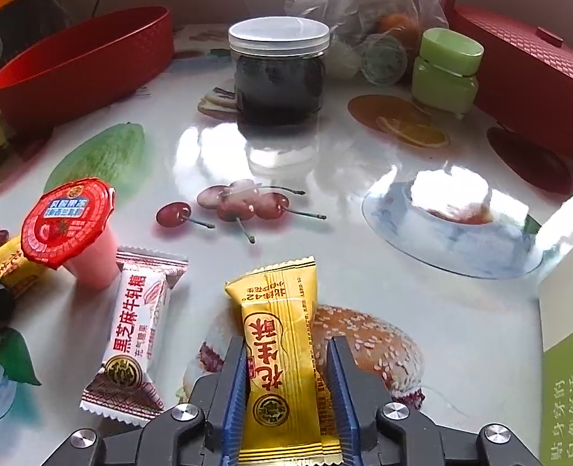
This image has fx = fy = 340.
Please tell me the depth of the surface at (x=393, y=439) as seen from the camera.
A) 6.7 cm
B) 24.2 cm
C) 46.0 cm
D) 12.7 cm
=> A)
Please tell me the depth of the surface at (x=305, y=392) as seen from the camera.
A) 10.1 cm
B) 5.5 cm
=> A)
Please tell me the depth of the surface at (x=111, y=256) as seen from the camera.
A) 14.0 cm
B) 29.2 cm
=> A)
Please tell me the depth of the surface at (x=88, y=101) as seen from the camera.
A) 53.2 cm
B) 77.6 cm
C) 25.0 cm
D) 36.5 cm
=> C)
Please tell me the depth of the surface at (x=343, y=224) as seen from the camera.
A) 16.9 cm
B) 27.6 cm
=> A)
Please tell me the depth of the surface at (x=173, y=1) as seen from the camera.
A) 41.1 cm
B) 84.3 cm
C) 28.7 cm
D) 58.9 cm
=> A)
